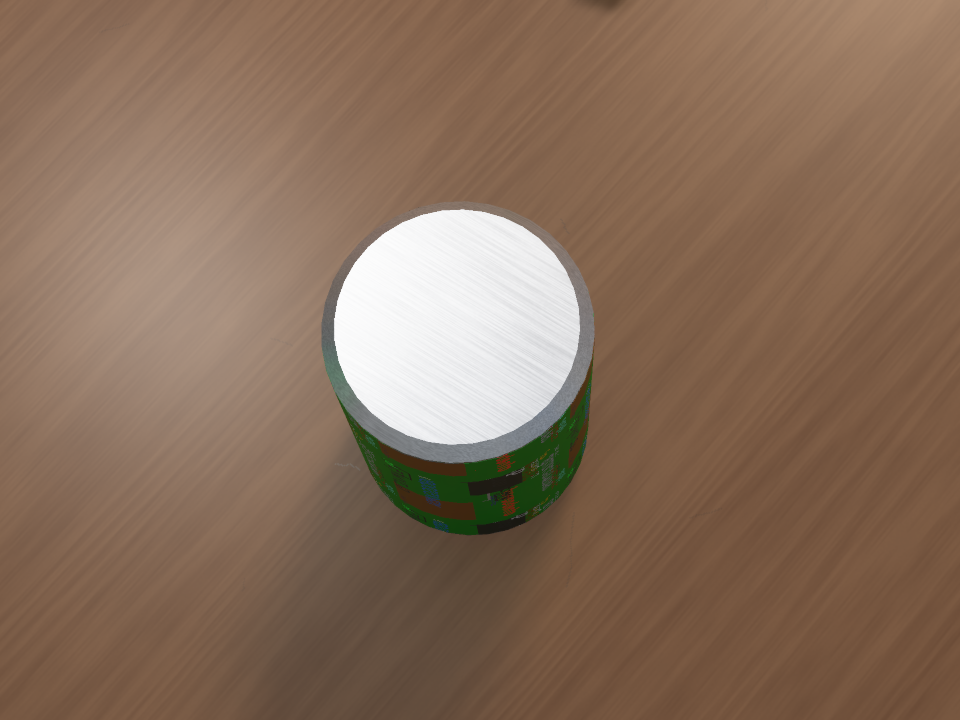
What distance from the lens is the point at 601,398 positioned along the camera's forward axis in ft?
1.931

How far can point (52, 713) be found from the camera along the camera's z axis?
0.567 metres

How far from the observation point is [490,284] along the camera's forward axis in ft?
1.591

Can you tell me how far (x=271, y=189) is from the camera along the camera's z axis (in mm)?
614

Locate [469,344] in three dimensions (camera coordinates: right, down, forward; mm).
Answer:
(-3, -4, 480)

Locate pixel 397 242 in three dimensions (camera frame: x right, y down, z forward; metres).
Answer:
(-0.022, -0.032, 0.489)

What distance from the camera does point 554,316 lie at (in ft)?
1.580

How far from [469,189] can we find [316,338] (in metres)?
0.073

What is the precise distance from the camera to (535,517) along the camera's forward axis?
1.897 feet

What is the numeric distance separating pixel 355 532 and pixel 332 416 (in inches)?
1.56

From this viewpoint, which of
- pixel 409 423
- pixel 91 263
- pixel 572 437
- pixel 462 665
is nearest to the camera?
pixel 409 423

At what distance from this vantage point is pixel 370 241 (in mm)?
491

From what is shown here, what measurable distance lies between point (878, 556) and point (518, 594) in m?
0.115

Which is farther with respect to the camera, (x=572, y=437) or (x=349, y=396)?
(x=572, y=437)

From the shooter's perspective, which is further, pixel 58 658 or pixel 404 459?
pixel 58 658

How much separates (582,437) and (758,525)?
7.1 cm

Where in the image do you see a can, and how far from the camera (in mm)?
[463,364], 479 mm

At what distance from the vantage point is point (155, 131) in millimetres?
622
